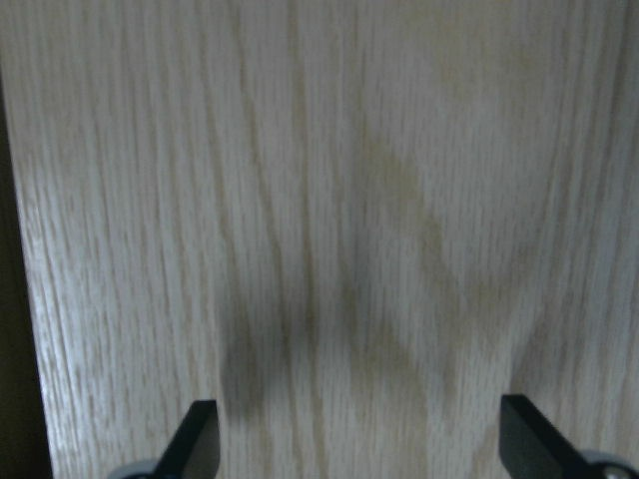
Operator: Could you estimate how far the spot at (543, 429) is from the camera?
Robot: Looks like 0.122m.
Operator: Could you estimate how far the spot at (218, 428) is from the camera?
Robot: Looks like 0.143m.
Operator: Could you estimate how far the spot at (204, 440) is from the camera?
Robot: Looks like 0.128m.
Operator: Could you estimate how far the spot at (541, 462) is from the camera?
Robot: Looks like 0.116m.
Operator: Could you estimate how far the spot at (198, 434) is from the camera?
Robot: Looks like 0.125m.
Operator: Could you estimate how far the spot at (610, 462) is from the camera?
Robot: Looks like 0.106m.
Operator: Estimate the true distance between the spot at (218, 428) and the spot at (204, 440).
Robot: My estimate is 0.015m.
